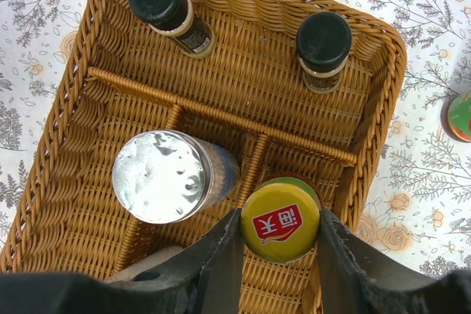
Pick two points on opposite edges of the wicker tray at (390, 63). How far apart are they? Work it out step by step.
True size ≈ 30.8 cm
Edge pixels: (42, 135), (384, 135)
Size in pixels = 384 − 42 = 342 px
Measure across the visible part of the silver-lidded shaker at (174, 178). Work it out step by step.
True size ≈ 5.6 cm
Edge pixels: (149, 131), (194, 214)
Size in pixels = √((194 − 149)² + (214 − 131)²) = 94 px
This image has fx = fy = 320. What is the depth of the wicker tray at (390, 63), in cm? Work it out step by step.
Depth = focal length × true size ÷ size in pixels = 320 × 30.8 ÷ 342 = 28.8 cm
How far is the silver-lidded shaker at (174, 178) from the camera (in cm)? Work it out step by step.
Depth = focal length × true size ÷ size in pixels = 320 × 5.6 ÷ 94 = 19.1 cm
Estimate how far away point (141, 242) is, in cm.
31.7
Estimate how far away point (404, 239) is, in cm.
35.0
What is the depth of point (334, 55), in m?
0.233
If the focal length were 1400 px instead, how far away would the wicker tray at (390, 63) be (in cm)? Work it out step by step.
Depth = focal length × true size ÷ size in pixels = 1400 × 30.8 ÷ 342 = 126.1 cm
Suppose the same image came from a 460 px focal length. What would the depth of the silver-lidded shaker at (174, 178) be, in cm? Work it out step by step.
Depth = focal length × true size ÷ size in pixels = 460 × 5.6 ÷ 94 = 27.4 cm
